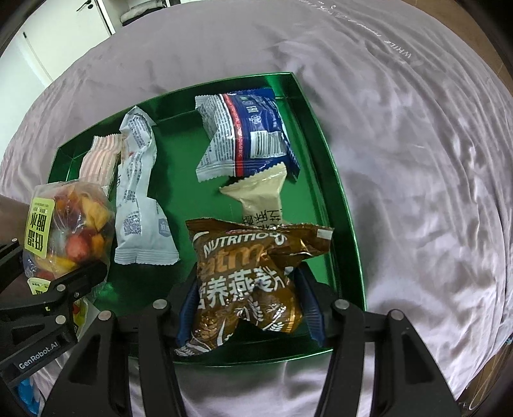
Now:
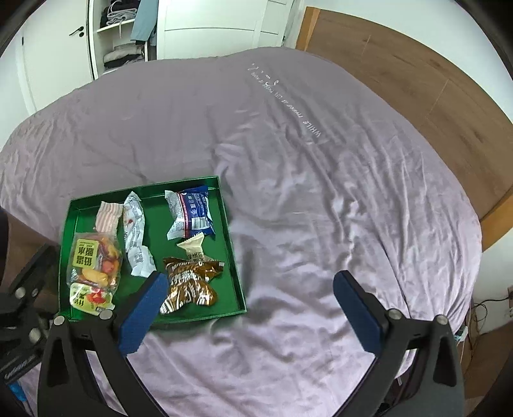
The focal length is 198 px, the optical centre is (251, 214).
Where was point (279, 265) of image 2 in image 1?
[414, 235]
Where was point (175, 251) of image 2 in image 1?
[217, 205]
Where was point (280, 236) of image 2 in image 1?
[411, 179]
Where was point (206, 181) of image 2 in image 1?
[272, 82]
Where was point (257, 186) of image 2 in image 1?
[357, 96]
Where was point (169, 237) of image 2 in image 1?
[201, 177]
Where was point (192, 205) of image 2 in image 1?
[251, 109]
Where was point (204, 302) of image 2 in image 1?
[281, 329]
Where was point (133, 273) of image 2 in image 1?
[119, 259]
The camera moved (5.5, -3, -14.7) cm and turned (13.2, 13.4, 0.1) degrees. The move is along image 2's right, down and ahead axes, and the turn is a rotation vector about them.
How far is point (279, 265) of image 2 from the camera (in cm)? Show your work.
Match in image 1: (414, 235)
Lens distortion: too large to triangulate
Depth ~ 27.8 cm
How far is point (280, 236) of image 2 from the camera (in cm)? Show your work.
Match in image 1: (411, 179)
Lens distortion: too large to triangulate
Depth ~ 30.2 cm
